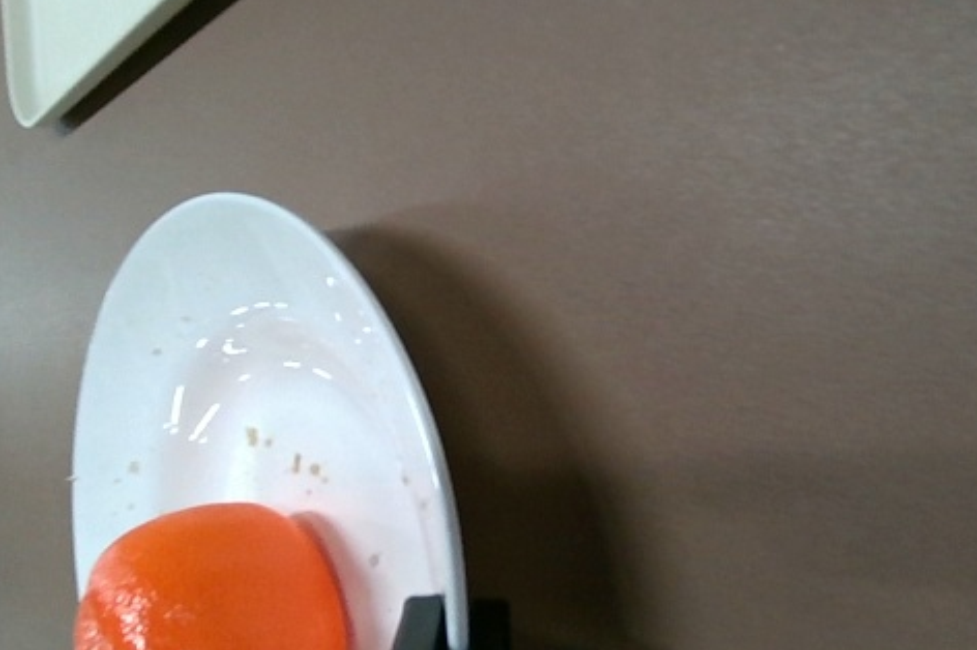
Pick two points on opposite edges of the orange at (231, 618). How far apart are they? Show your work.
Real span ≈ 6.1 cm
Edge pixels: (74, 638), (343, 604)
Span in the image = √((343 − 74)² + (638 − 604)²) = 271 px
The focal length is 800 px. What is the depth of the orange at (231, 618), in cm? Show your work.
Distance = focal length × real span / span in the image = 800 × 6.1 / 271 = 18.0 cm
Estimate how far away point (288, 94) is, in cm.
24.3
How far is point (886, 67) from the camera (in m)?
0.121
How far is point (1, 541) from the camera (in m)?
0.518
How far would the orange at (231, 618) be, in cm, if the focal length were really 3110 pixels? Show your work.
Distance = focal length × real span / span in the image = 3110 × 6.1 / 271 = 70.0 cm
